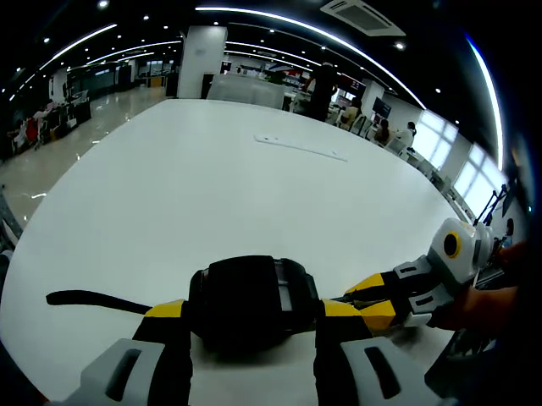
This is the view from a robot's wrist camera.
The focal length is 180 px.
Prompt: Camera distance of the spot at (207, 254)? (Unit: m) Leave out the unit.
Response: 0.182

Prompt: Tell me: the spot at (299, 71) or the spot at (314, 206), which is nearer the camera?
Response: spot at (314, 206)

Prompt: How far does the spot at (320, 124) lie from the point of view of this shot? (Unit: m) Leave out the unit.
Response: 0.870

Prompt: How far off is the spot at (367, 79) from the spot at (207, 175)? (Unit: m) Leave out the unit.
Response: 7.078

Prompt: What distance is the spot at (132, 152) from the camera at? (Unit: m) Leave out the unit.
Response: 0.289

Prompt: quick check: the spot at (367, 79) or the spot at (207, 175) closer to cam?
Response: spot at (207, 175)

